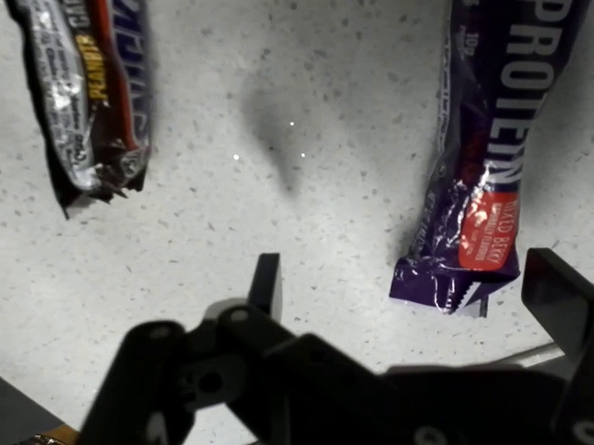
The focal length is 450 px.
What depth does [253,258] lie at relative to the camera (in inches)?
7.68

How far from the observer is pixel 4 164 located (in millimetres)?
179

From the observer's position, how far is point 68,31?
0.414 feet

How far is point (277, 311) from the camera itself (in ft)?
0.467

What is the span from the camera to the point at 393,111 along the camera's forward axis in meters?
0.157

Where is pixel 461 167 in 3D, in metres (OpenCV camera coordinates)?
(0.053, -0.018, 0.145)

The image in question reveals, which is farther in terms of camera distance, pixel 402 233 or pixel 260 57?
pixel 402 233

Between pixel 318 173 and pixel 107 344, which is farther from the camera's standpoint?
pixel 107 344

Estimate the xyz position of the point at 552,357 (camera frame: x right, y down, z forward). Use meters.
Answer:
(0.124, 0.066, 0.216)

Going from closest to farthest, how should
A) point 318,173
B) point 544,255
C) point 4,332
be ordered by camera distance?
point 544,255 < point 318,173 < point 4,332

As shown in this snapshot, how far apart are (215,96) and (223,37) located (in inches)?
0.79

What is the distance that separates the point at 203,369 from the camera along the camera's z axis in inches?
4.54

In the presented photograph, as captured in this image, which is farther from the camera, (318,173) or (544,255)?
(318,173)

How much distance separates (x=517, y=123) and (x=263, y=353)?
99 mm

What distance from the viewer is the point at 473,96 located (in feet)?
0.437

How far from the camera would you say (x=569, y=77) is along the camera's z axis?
14.7 cm

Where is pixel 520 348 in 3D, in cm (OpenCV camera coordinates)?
(10.8, 6.1, 21.6)

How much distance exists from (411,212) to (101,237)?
5.07 inches

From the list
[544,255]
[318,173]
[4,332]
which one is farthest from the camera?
[4,332]

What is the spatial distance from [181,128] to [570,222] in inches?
6.10

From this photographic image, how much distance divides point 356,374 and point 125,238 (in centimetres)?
13.7

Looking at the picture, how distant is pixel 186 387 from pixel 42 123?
0.293ft

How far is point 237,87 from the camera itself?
0.156 metres
